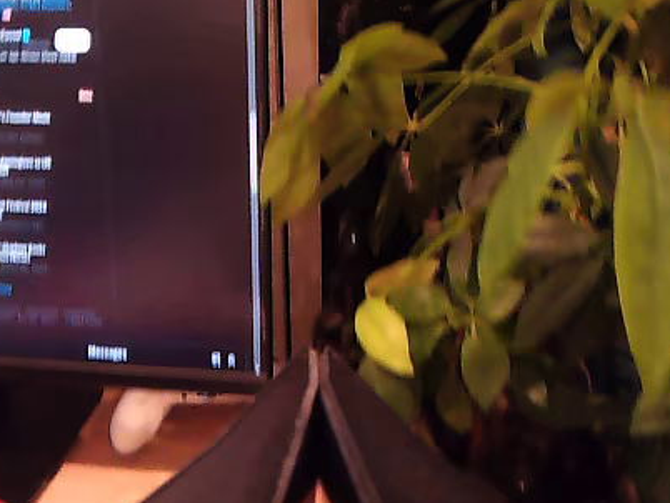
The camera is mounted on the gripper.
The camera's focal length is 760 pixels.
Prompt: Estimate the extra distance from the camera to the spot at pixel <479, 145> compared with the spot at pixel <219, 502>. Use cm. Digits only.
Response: 49.6

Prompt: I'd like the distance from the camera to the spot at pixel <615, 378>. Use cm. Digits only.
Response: 51.7

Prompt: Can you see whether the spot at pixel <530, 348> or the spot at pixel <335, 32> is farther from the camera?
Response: spot at pixel <335, 32>

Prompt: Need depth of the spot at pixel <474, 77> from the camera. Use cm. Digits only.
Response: 49.2

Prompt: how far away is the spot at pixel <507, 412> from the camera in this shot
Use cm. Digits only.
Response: 54.4

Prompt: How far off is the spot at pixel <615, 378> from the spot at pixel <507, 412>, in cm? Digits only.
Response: 7.6

